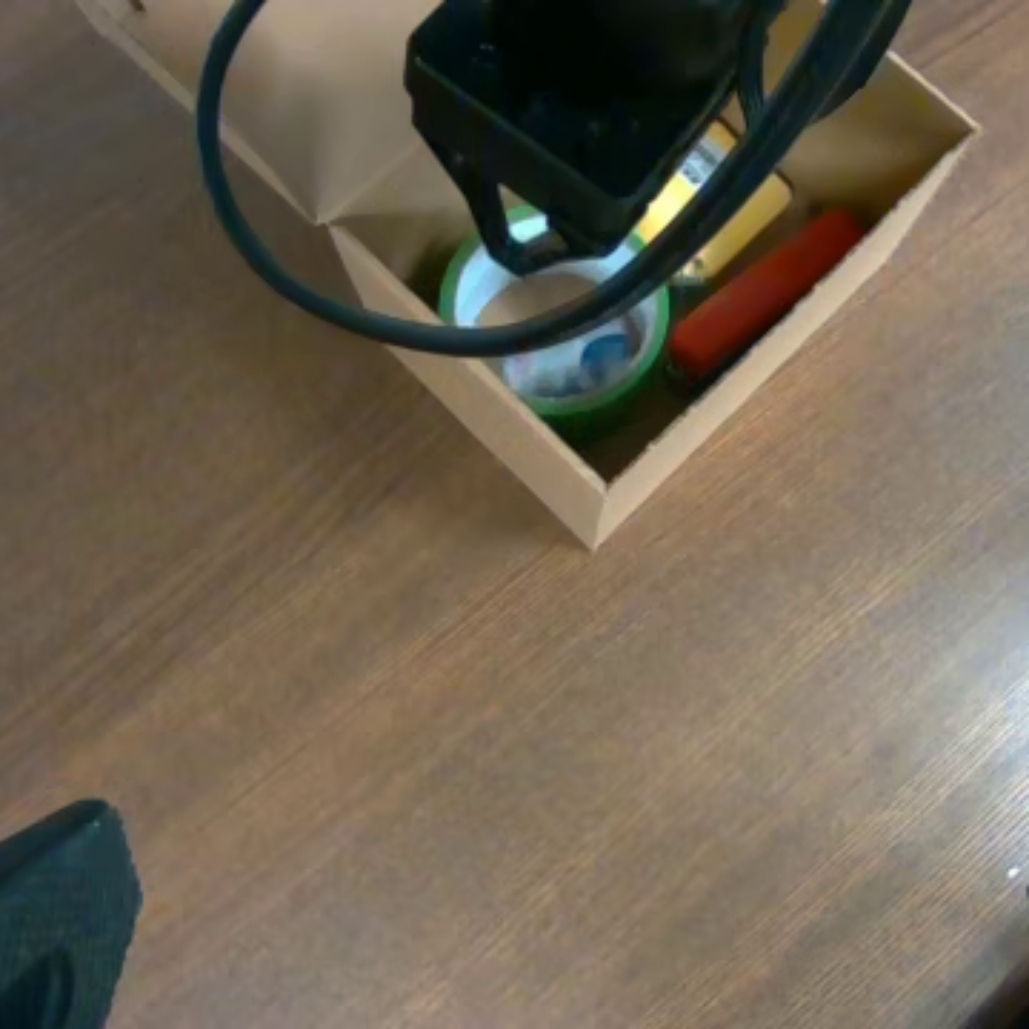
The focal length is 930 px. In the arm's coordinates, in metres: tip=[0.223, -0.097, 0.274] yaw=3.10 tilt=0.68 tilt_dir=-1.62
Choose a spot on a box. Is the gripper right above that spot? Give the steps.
Box: at (318, 104)
Where the gripper would land: (584, 758)
Offset right in the picture ≈ -0.099 m
Offset up in the picture ≈ 0.228 m
Picture right, in the arm's axes = (cos(yaw), sin(yaw)) = (cos(3.10), sin(3.10)) = (-0.999, 0.042)
Picture up, in the arm's axes = (-sin(yaw), cos(yaw)) = (-0.042, -0.999)
Move = offset right * picture right + offset up * picture up = -0.099 * (-0.999, 0.042) + 0.228 * (-0.042, -0.999) = (0.089, -0.232) m
Target = tip + move = (0.223, -0.097) + (0.089, -0.232) = (0.312, -0.329) m
Length of the move = sqrt(0.089^2 + (-0.232)^2) = 0.248 m
Lined up (within 0.02 m)? 0.248 >= 0.02, so no
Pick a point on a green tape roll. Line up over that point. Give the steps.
Green tape roll: at (578, 381)
Where the gripper would land: (584, 758)
Offset right in the picture ≈ -0.005 m
Offset up in the picture ≈ 0.151 m
Picture right, in the arm's axes = (cos(yaw), sin(yaw)) = (cos(3.10), sin(3.10)) = (-0.999, 0.042)
Picture up, in the arm's axes = (-sin(yaw), cos(yaw)) = (-0.042, -0.999)
Move = offset right * picture right + offset up * picture up = -0.005 * (-0.999, 0.042) + 0.151 * (-0.042, -0.999) = (-0.001, -0.151) m
Target = tip + move = (0.223, -0.097) + (-0.001, -0.151) = (0.222, -0.248) m
Length of the move = sqrt((-0.001)^2 + (-0.151)^2) = 0.151 m
Already lined up (within 0.02 m)? 0.151 >= 0.02, so no
